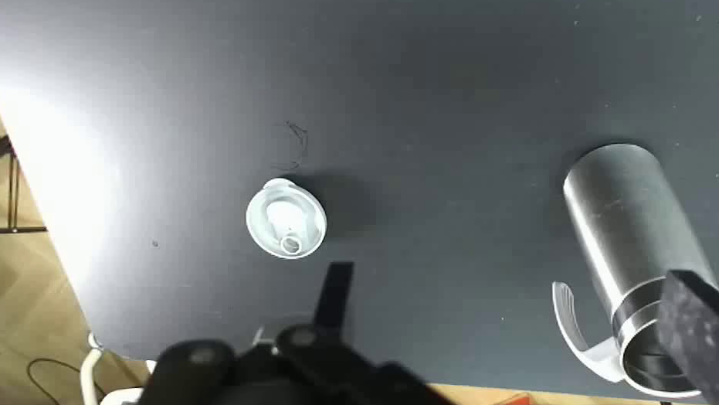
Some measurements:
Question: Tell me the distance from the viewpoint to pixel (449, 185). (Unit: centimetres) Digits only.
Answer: 59.2

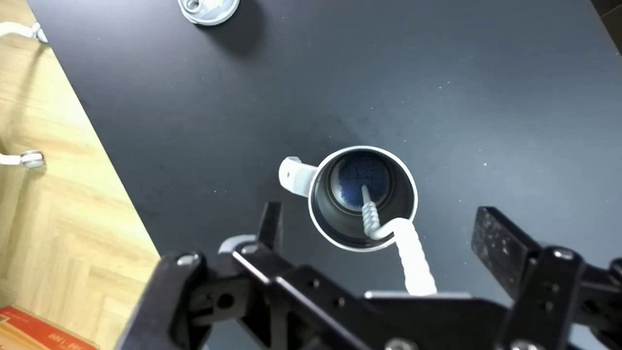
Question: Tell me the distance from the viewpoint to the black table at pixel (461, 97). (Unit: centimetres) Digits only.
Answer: 49.0

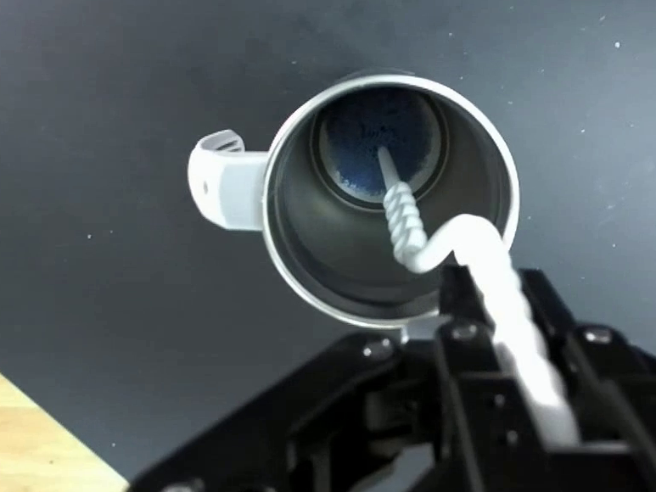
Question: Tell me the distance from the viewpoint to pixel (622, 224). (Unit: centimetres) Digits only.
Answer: 43.3

